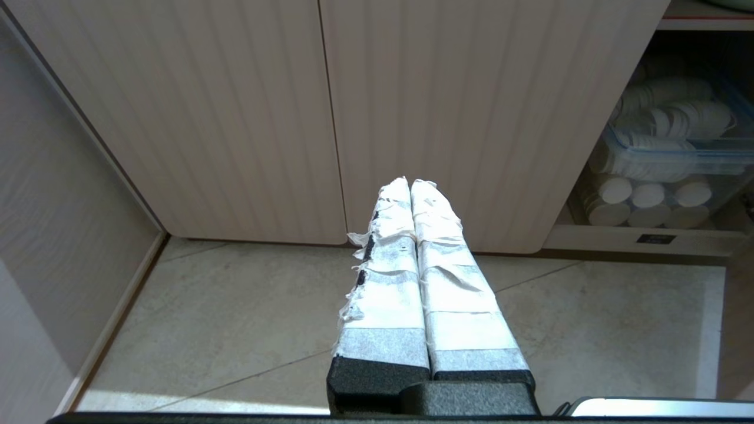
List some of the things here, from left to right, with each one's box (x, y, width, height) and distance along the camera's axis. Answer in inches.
1. beige wooden cabinet: [6, 0, 662, 253], 24.7 in
2. beige wooden cabinet: [544, 0, 210, 257], 36.3 in
3. clear plastic container: [574, 168, 180, 61], 30.7 in
4. white paper cup: [586, 199, 45, 27], 32.8 in
5. clear plastic container: [589, 68, 165, 115], 27.3 in
6. white paper cup: [594, 174, 39, 30], 30.6 in
7. white paper cup: [627, 203, 44, 25], 32.4 in
8. white paper cup: [630, 183, 34, 25], 30.7 in
9. white paper cup: [650, 108, 20, 29], 29.8 in
10. white paper cup: [664, 206, 46, 23], 32.2 in
11. white paper cup: [668, 101, 33, 31], 30.2 in
12. white paper cup: [670, 175, 42, 32], 29.8 in
13. white paper cup: [687, 78, 26, 22], 32.7 in
14. white paper cup: [693, 102, 42, 37], 30.9 in

